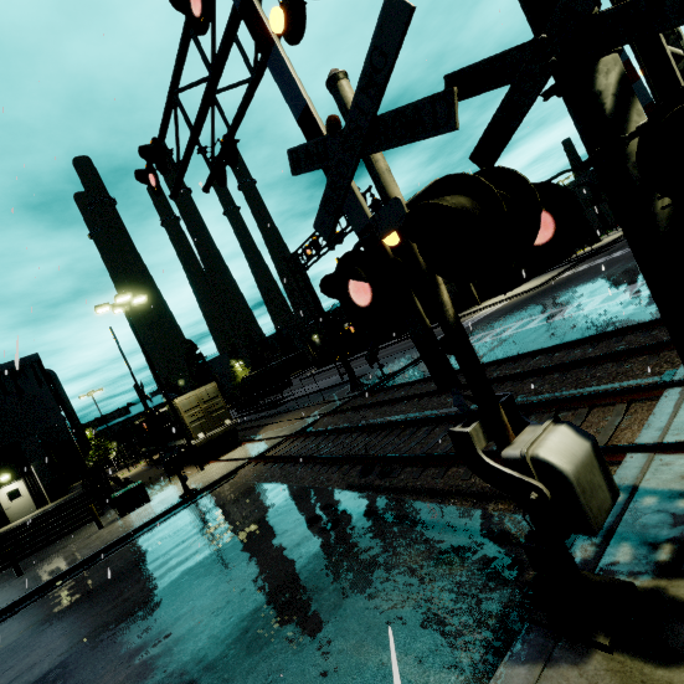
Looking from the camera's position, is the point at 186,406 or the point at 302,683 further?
the point at 186,406

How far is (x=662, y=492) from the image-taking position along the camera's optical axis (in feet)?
14.4

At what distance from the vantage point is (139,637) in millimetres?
7312

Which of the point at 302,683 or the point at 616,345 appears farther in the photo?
the point at 616,345

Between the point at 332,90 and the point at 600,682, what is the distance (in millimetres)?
5102

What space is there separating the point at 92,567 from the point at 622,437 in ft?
52.7

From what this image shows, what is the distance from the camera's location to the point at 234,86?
742cm

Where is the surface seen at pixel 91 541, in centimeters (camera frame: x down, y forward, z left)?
(829, 1643, 1035)

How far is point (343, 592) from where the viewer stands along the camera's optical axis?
578cm

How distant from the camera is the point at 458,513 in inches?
252

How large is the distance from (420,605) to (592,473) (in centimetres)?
306

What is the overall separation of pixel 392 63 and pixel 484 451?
250 inches

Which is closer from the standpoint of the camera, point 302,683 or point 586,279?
point 302,683

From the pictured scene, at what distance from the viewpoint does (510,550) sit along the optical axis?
5016mm

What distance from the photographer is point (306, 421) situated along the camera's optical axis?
21.1 meters

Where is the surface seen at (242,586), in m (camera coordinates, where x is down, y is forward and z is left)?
(4.58, 7.37, 1.85)

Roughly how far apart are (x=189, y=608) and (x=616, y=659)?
724 centimetres

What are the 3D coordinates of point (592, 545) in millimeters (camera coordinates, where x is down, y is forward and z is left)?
(2142, 4092, -2630)

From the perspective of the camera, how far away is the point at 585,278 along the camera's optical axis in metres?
27.0

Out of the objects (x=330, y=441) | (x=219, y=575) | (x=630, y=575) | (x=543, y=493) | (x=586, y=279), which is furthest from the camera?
(x=586, y=279)

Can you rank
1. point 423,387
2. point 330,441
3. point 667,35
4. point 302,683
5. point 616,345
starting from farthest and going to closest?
point 423,387, point 330,441, point 616,345, point 302,683, point 667,35

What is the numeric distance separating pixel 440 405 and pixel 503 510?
7130 millimetres

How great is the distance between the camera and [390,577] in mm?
5609
